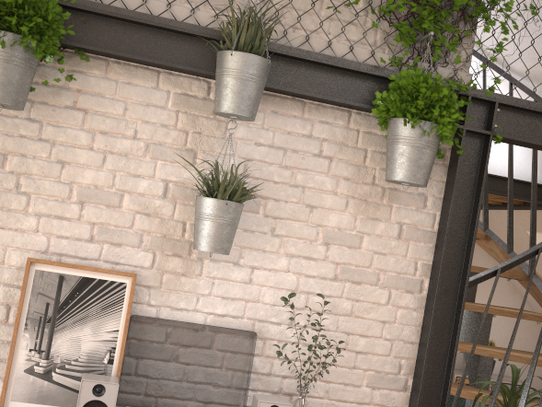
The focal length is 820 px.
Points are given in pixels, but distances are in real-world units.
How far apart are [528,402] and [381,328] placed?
1159 millimetres

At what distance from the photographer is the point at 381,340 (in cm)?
344

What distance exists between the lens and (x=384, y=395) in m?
3.44

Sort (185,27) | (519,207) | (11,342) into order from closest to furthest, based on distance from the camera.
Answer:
(11,342)
(185,27)
(519,207)

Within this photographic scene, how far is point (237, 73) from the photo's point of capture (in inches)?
120

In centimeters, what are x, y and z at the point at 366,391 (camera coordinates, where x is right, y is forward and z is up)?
(41, 342, -80)

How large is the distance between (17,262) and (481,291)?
20.8ft

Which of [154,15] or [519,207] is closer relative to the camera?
[154,15]

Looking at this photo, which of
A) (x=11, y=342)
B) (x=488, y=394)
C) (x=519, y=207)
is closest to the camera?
(x=11, y=342)

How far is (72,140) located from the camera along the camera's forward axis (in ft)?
10.5

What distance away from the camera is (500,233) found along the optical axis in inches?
311

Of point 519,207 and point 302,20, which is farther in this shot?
point 519,207

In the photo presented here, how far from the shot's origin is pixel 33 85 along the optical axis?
318cm

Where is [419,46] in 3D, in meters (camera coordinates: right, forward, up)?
(0.63, 3.47, 0.67)

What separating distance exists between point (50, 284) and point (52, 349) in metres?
0.24

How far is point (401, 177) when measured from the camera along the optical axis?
3197 millimetres

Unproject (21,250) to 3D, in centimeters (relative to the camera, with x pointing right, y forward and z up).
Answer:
(-95, 317, -18)

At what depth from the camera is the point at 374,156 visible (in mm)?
3432

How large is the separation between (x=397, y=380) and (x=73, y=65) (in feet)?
6.06

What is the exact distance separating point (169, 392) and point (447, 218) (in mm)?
1344

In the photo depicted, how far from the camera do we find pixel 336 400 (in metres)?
3.40

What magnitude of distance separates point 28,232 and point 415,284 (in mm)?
1593

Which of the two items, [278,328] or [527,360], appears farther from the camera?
[527,360]
